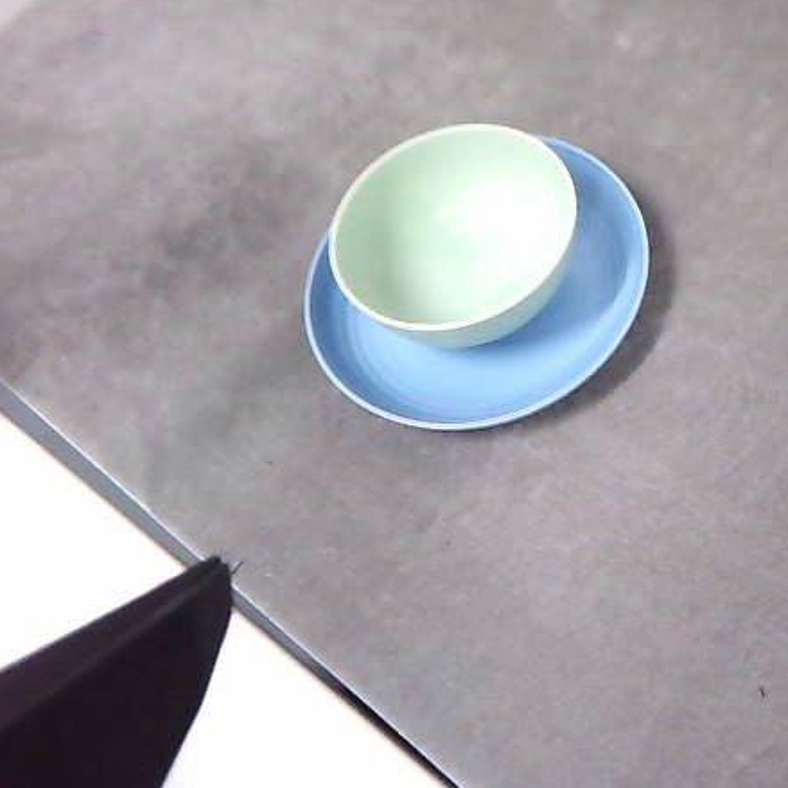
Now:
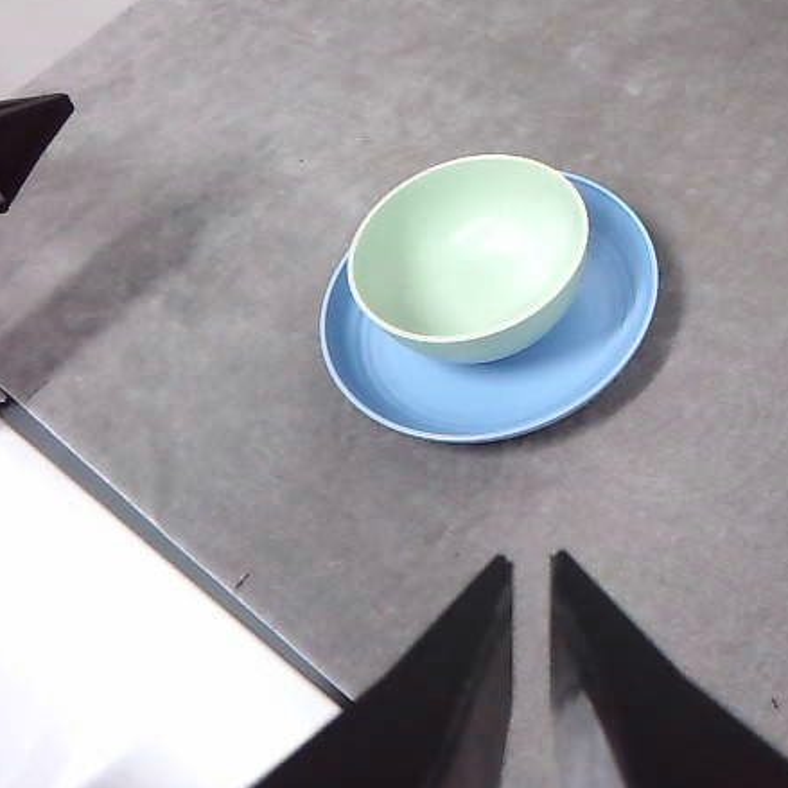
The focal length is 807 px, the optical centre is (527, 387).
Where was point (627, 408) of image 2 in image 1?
[617, 391]
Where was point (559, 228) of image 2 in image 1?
[546, 206]
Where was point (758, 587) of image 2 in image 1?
[747, 576]
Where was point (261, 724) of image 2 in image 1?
[260, 711]
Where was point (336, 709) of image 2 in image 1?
[333, 697]
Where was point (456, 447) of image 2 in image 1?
[445, 434]
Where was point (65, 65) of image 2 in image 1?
[28, 16]
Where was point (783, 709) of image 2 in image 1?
[771, 698]
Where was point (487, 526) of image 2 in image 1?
[478, 513]
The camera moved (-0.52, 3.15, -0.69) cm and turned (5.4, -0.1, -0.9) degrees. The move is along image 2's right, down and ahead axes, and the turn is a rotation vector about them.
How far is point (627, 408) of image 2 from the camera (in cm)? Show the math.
Same point in image 1: (617, 391)
Lens distortion: small
With the camera's turn undone = (617, 391) rotated by (-5.4, 0.1, 0.9) degrees = (618, 469)
Disparity in y = 469 - 408 = 61 px
Pixels from centre = 469 - 387 = 82 px
Depth = (focal length * move down - pixels from centre * move ahead) / disparity = (807 * 3.15 - 82 * (-0.69)) / 61 = (2542.05 - (-56.58)) / 61 = 2598.63 / 61 = 42.6 cm
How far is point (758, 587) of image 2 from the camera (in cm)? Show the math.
Same point in image 1: (747, 576)
Lens distortion: small
With the camera's turn undone = (747, 576) rotated by (-5.4, 0.1, 0.9) degrees = (751, 662)
Disparity in y = 662 - 587 = 75 px
Pixels from centre = 662 - 387 = 275 px
Depth = (focal length * move down - pixels from centre * move ahead) / disparity = (807 * 3.15 - 275 * (-0.69)) / 75 = (2542.05 - (-189.75)) / 75 = 2731.8 / 75 = 36.4 cm
